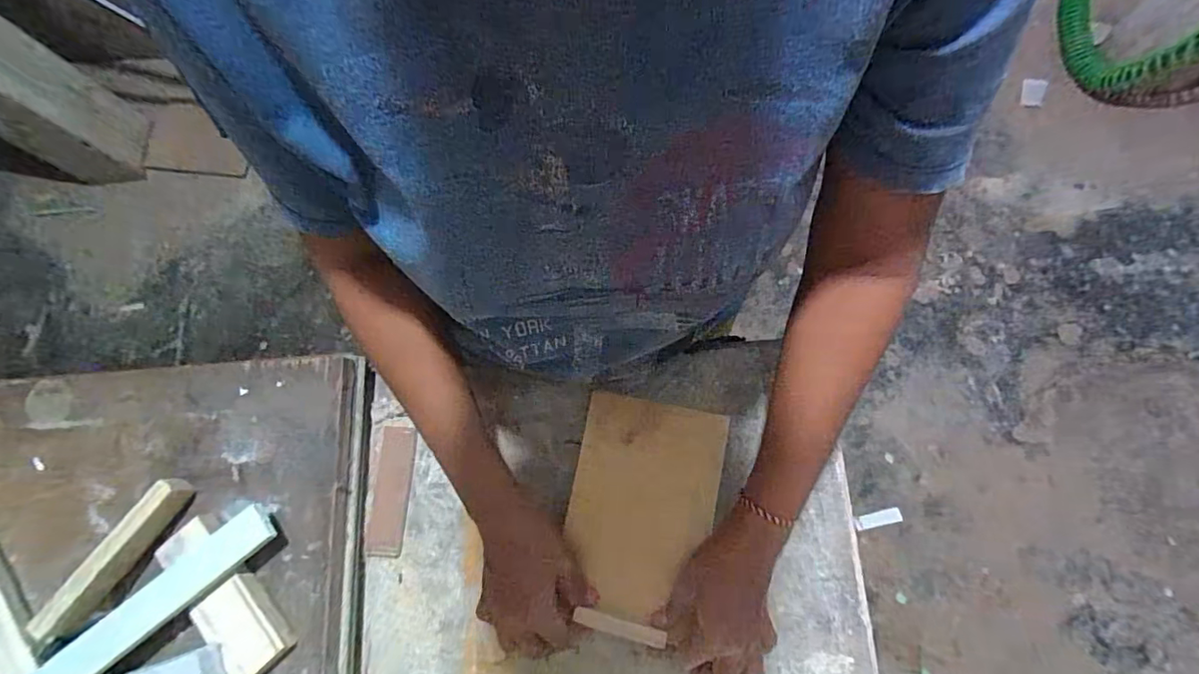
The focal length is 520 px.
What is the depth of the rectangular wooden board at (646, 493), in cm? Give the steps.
Opposite edges: (664, 403), (618, 616)
Physical size: about 18.2 cm
Size in the image = sqrt((664 - 618)^2 + (616 - 403)^2) = 218 px
Depth = focal length * physical size / size in the image = 520 * 18.2 / 218 = 43.4 cm
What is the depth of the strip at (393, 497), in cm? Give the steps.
Opposite edges: (398, 420), (383, 557)
Physical size: about 12.7 cm
Size in the image = sqrt((398 - 383)^2 + (557 - 420)^2) = 138 px
Depth = focal length * physical size / size in the image = 520 * 12.7 / 138 = 47.9 cm
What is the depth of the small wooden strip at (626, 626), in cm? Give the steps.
Opposite edges: (572, 614), (667, 642)
Physical size: about 7.8 cm
Size in the image = sqrt((667 - 572)^2 + (642 - 614)^2) = 99 px
Depth = focal length * physical size / size in the image = 520 * 7.8 / 99 = 41.0 cm
